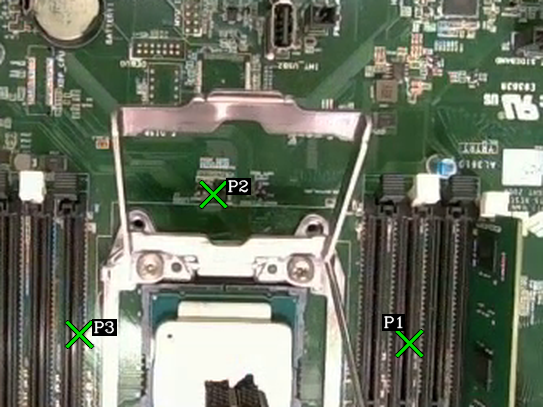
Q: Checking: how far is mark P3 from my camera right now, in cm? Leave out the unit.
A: 19.5
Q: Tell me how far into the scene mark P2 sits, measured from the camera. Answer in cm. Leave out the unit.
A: 20.0
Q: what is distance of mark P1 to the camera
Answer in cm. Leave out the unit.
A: 20.7
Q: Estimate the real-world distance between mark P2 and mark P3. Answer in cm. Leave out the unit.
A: 6.1
